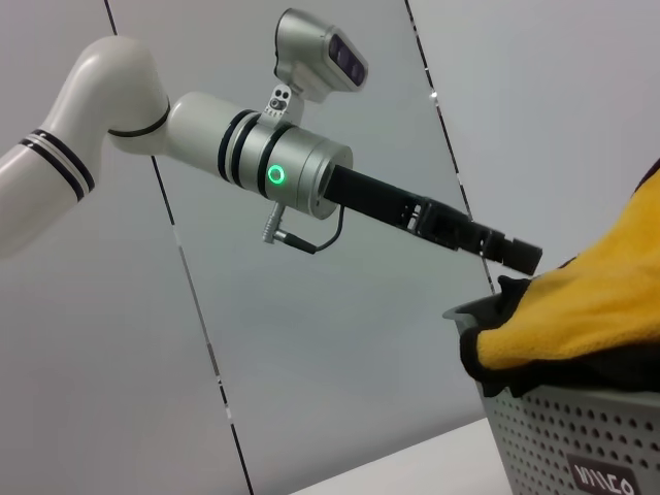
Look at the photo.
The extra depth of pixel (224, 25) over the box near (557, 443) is 45.4 cm.
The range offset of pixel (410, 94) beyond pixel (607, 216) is 21.9 cm.
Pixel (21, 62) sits 76.7 cm from the camera.
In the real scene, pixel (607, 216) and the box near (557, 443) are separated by 35.8 cm, point to point.
